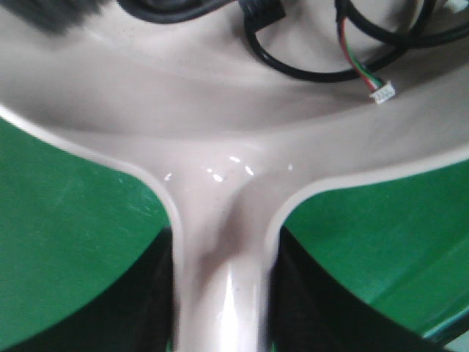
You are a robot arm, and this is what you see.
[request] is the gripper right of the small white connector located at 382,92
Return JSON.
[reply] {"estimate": false}
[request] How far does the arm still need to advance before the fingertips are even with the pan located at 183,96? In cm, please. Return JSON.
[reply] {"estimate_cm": 3.8}
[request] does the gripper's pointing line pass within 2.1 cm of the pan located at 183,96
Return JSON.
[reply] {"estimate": false}
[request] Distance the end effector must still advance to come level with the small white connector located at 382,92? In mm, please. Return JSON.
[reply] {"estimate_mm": 15}
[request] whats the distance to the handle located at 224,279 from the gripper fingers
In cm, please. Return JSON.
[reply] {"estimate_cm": 2.7}
